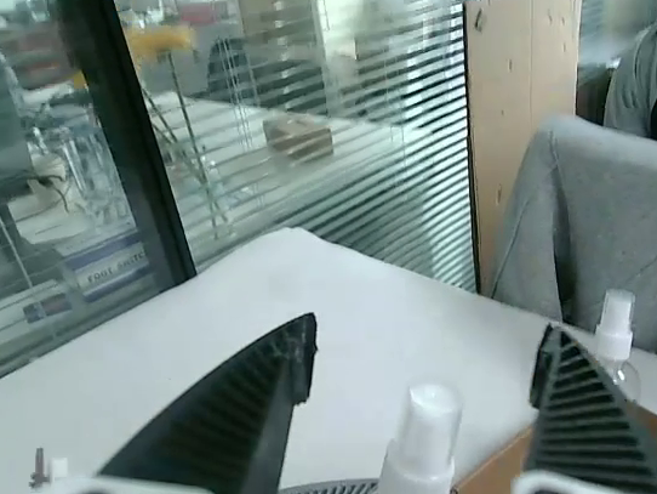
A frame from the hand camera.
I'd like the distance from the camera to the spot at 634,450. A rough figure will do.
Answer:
Approximately 8 centimeters
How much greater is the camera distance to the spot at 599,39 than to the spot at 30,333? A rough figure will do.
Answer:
Approximately 56 centimeters
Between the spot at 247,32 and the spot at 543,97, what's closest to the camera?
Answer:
The spot at 247,32
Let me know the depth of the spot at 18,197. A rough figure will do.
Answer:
Approximately 69 centimeters
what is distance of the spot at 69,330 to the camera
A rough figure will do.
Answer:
Approximately 75 centimeters
